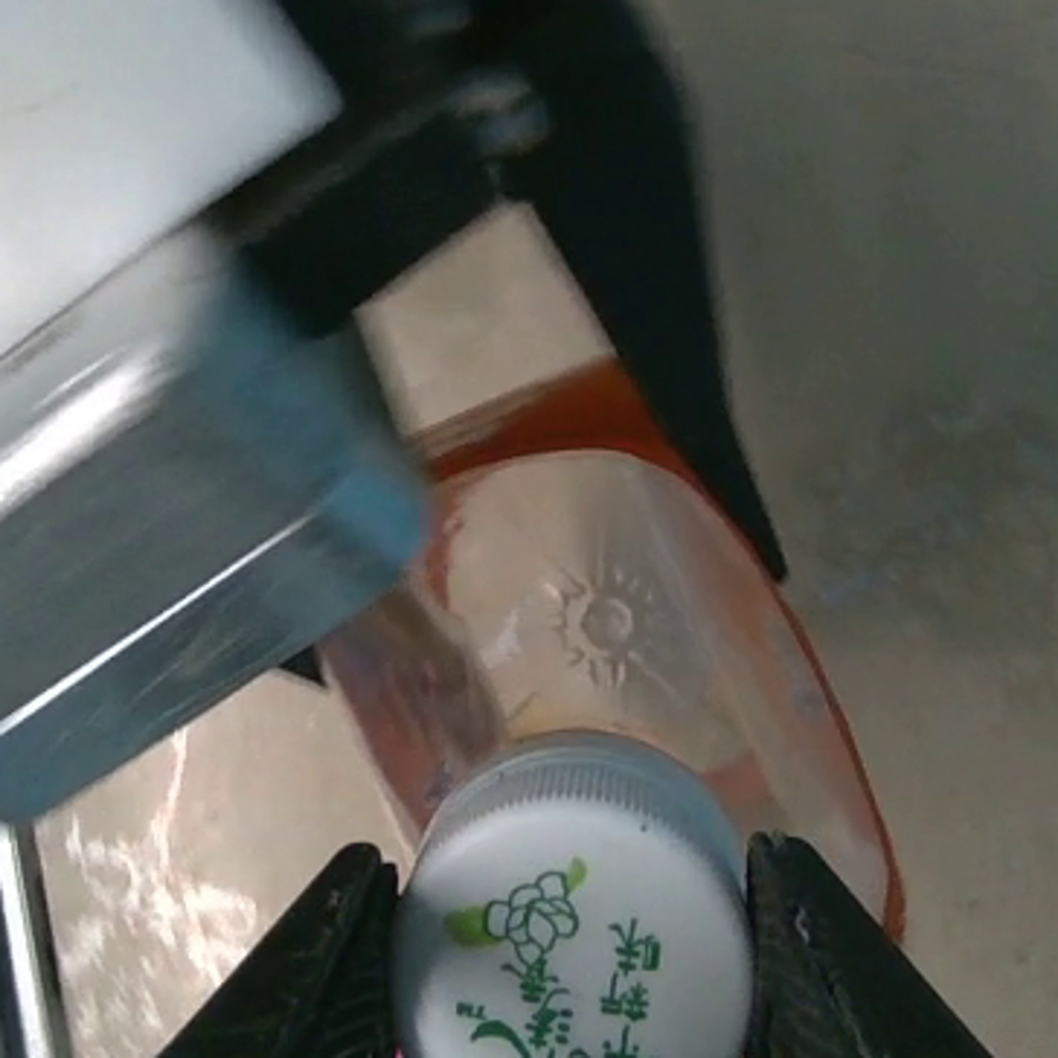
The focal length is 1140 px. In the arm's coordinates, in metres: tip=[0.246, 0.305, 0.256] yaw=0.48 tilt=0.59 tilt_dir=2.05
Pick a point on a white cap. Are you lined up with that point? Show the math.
White cap: at (574, 946)
Where the gripper would land: (576, 898)
Offset right in the image ≈ 0.000 m
Offset up in the image ≈ -0.001 m
Image right, in the arm's axes = (cos(yaw), sin(yaw)) = (cos(0.48), sin(0.48)) = (0.887, 0.462)
Image up, in the arm's axes = (-sin(yaw), cos(yaw)) = (-0.462, 0.887)
Move = offset right × image right + offset up × image up = 0.000 × (0.887, 0.462) + (-0.001) × (-0.462, 0.887) = (0.000, -0.001) m
New position = tip + move = (0.246, 0.305) + (0.000, -0.001) = (0.246, 0.304) m
Length of the move = √(0.000² + (-0.001)²) = 0.001 m
Lined up (within 0.02 m)? 0.001 < 0.02, so yes
